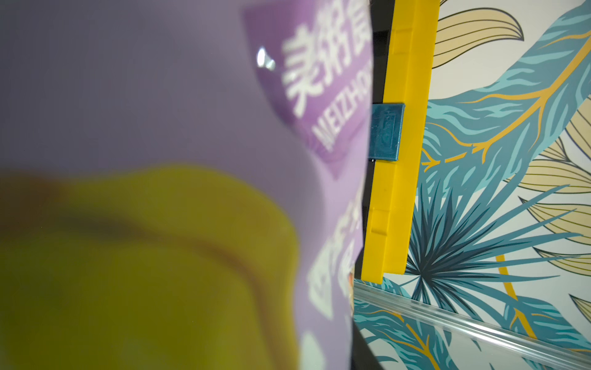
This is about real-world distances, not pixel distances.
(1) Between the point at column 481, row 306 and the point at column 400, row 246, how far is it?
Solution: 52.1 centimetres
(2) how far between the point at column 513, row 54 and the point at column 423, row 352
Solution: 64.3 centimetres
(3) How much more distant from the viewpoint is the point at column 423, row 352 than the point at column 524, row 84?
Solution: 14.0 centimetres
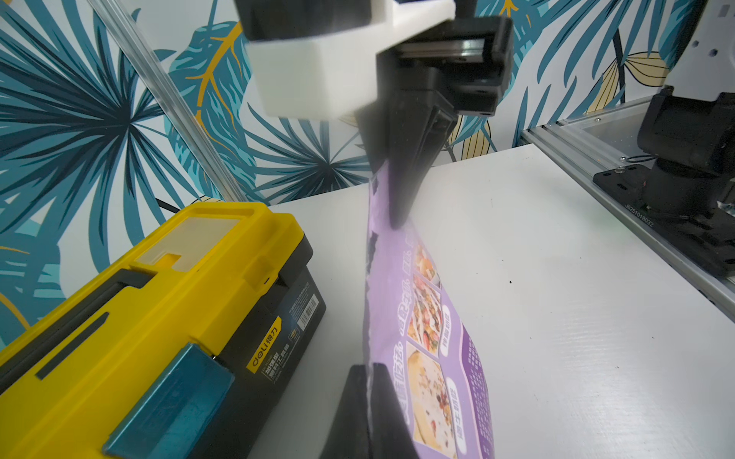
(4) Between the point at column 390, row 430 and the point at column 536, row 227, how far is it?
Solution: 41.7 centimetres
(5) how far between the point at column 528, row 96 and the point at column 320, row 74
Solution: 65.7 centimetres
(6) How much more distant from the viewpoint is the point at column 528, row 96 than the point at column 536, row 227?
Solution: 17.0 centimetres
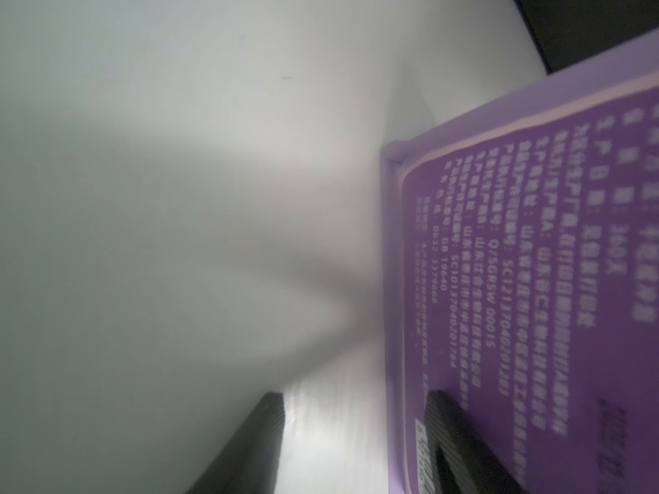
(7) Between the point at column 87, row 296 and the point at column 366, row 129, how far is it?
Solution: 10.5 centimetres
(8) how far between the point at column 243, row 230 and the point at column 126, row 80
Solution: 4.6 centimetres
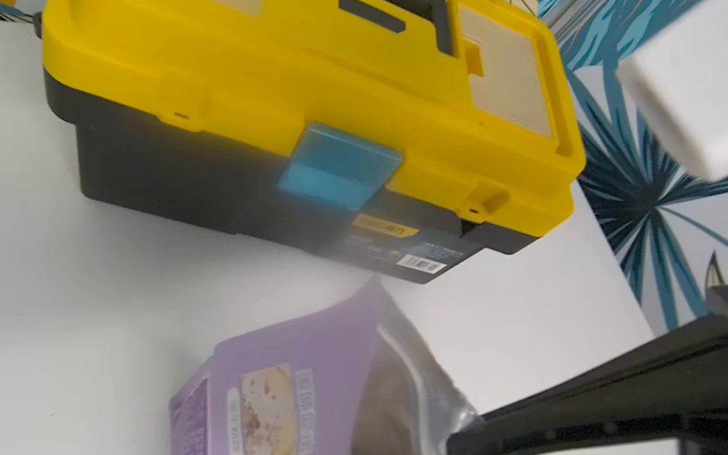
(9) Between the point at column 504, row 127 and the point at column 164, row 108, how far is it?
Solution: 21.5 centimetres
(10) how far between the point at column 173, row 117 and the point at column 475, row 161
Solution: 19.1 centimetres
